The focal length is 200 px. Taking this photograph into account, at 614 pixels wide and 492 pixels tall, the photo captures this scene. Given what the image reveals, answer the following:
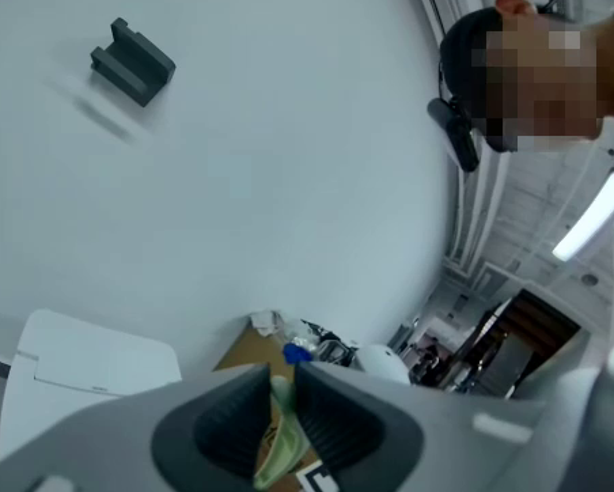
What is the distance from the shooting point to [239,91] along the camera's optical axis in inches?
18.82

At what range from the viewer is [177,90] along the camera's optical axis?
0.38 m

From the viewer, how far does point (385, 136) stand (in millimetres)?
963

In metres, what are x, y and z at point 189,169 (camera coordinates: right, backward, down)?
(-0.305, -0.475, -0.211)

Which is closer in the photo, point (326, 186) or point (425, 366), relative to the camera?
point (326, 186)

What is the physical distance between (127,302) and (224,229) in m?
0.39

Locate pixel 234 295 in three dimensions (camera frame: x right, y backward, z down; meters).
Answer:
(-0.276, -0.732, 0.189)

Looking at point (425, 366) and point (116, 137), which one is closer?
point (116, 137)

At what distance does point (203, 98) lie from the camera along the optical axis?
426 mm

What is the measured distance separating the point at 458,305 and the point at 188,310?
535.6 centimetres

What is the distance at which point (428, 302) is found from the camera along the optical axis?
407.0 centimetres

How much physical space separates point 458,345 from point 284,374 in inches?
195.50

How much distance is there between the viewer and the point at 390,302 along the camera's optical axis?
2107 millimetres

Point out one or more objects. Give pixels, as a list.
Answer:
- green strip [285,438]

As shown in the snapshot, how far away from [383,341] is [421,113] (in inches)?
113.45

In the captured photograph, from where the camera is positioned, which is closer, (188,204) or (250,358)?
(188,204)

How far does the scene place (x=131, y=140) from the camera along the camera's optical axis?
353 mm

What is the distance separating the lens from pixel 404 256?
5.852 feet
